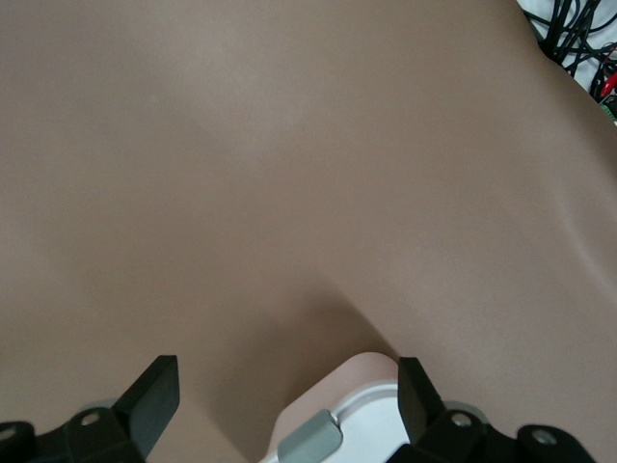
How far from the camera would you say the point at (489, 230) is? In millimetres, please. About 486 mm from the camera.
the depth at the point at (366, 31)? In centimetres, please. Depth: 45.9 cm.
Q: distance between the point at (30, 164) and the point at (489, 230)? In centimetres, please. roughly 59.8 cm
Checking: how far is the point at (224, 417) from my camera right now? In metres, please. Around 0.513 m.
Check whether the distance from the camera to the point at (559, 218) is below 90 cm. Yes.
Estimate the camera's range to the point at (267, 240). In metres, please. It's roughly 0.487 m from the lens.
